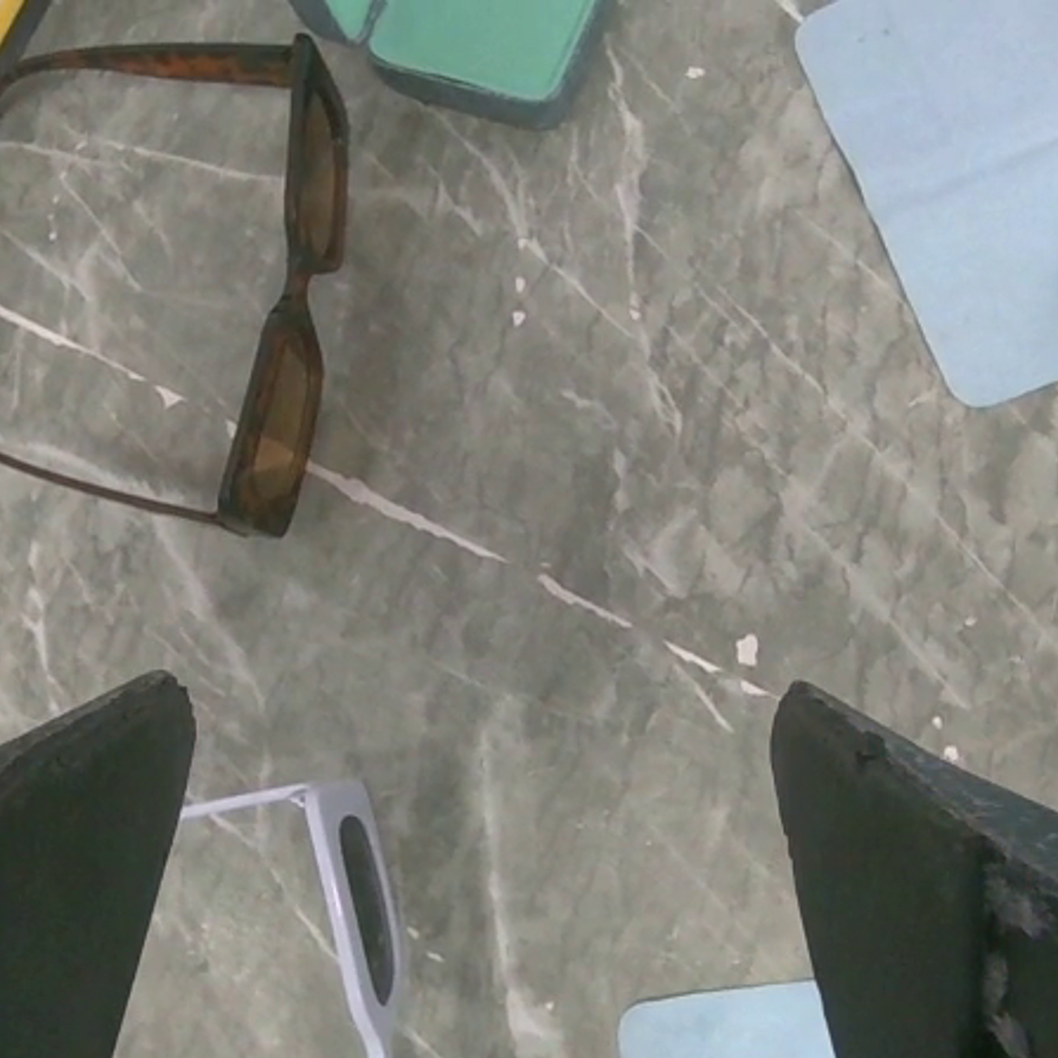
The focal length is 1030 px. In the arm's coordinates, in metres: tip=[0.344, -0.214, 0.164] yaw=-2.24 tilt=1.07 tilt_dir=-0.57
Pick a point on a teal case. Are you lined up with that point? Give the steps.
Teal case: pixel (488, 57)
Where the gripper would land, going straight down: (591, 725)
Error right in the picture ≈ -0.027 m
Error up in the picture ≈ 0.200 m
Picture right, in the arm's axes = (cos(yaw), sin(yaw)) = (cos(-2.24), sin(-2.24)) = (-0.620, -0.784)
Picture up, in the arm's axes = (-sin(yaw), cos(yaw)) = (0.784, -0.620)
Move = error right · picture right + error up · picture up = -0.027 · (-0.620, -0.784) + 0.200 · (0.784, -0.620) = (0.174, -0.103) m
New position = tip + move = (0.344, -0.214) + (0.174, -0.103) = (0.518, -0.317) m
Distance to move = √(0.174² + (-0.103)²) = 0.202 m
Lined up (within 0.02 m)? 0.202 ≥ 0.02, so no
